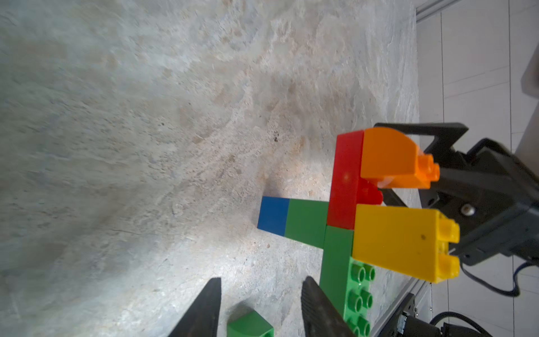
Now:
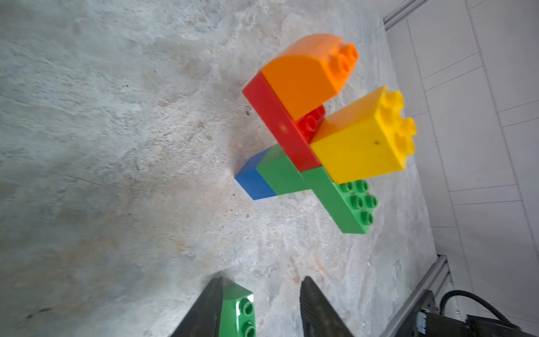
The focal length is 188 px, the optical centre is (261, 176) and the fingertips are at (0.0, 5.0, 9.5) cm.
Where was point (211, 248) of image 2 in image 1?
[236, 281]
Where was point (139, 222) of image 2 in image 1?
[174, 266]
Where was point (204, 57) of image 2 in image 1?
[238, 80]
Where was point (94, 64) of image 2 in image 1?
[130, 103]
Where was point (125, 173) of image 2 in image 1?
[162, 219]
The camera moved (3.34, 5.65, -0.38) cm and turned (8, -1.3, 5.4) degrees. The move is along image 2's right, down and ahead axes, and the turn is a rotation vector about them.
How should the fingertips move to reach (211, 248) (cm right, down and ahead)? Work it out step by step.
Match in image 1: (236, 281)
Lens distortion: small
Corrected for the turn = (236, 281) rotated by (-8, 1.3, -5.4) degrees = (250, 320)
Parallax in y = 320 - 248 = 72 px
Pixels from centre = 320 - 176 = 144 px
Depth = (focal length * move down - pixels from centre * move ahead) / parallax = (188 * 5.65 - 144 * (-0.38)) / 72 = (1062.2 - (-54.72)) / 72 = 1116.92 / 72 = 15.5 cm
Right of the camera ~ -4.1 cm
Down from the camera ~ 5.5 cm
Offset = (right, down, depth) - fingertips = (-4.1, 5.5, 15.5) - (0.0, 5.0, 9.5) = (-4.1, 0.5, 6.0) cm
Would the fingertips close on that exact spot? no
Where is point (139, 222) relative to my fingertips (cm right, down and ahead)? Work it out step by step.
Match in image 1: (174, 266)
Lens distortion: small
Corrected for the turn = (174, 266) rotated by (-8, 1.3, -5.4) degrees = (183, 308)
Parallax in y = 308 - 222 = 86 px
Pixels from centre = 308 - 176 = 132 px
Depth = (focal length * move down - pixels from centre * move ahead) / parallax = (188 * 5.65 - 132 * (-0.38)) / 86 = (1062.2 - (-50.16)) / 86 = 1112.36 / 86 = 12.9 cm
Right of the camera ~ -8.4 cm
Down from the camera ~ 2.9 cm
Offset = (right, down, depth) - fingertips = (-8.4, 2.9, 12.9) - (0.0, 5.0, 9.5) = (-8.4, -2.1, 3.4) cm
Would the fingertips close on that exact spot? no
